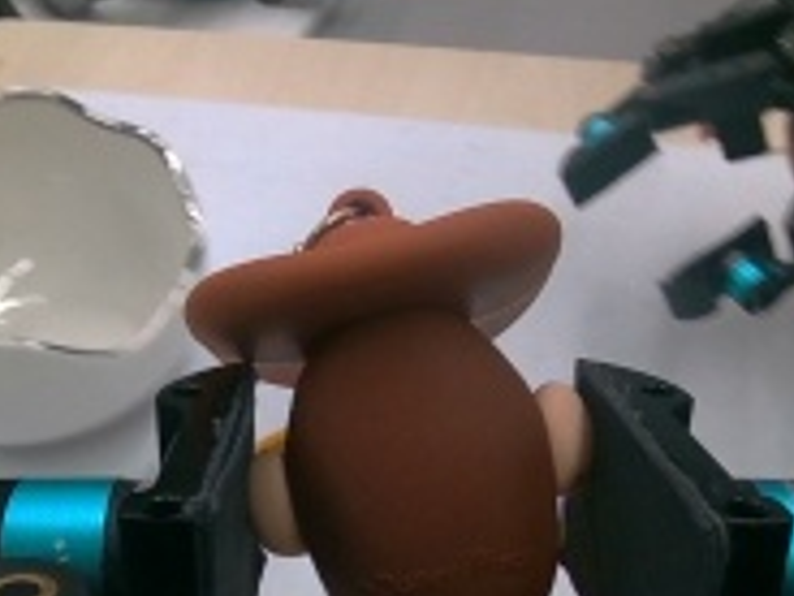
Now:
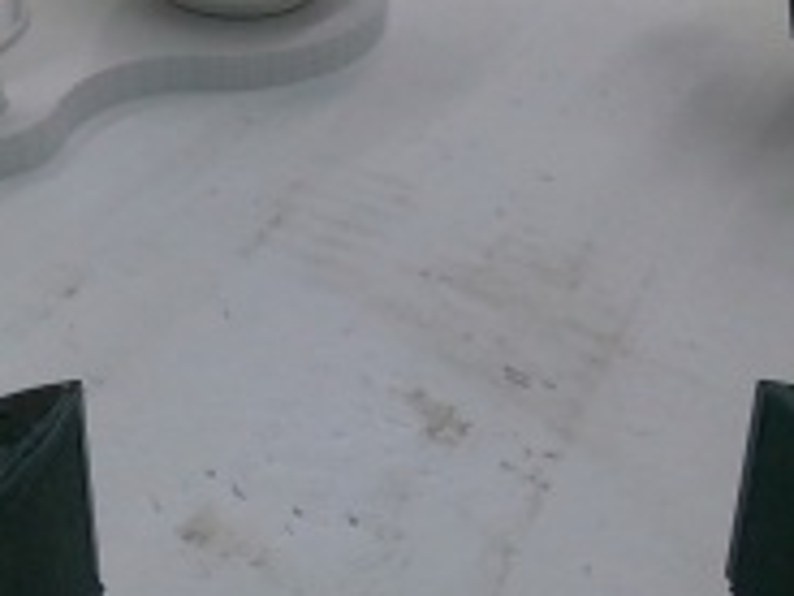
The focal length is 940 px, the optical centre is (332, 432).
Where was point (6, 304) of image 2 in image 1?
out of view
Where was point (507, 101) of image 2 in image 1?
hidden
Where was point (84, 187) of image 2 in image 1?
out of view
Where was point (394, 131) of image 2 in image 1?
hidden
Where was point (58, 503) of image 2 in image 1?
on the gripper
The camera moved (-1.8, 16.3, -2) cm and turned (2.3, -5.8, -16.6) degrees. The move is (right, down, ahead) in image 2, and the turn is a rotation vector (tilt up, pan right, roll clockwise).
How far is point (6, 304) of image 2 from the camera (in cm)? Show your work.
In image 1: out of view, so can't triangulate
Depth ≈ 28.3 cm
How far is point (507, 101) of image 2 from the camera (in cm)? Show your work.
In image 1: hidden, so can't triangulate
Depth ≈ 39.1 cm
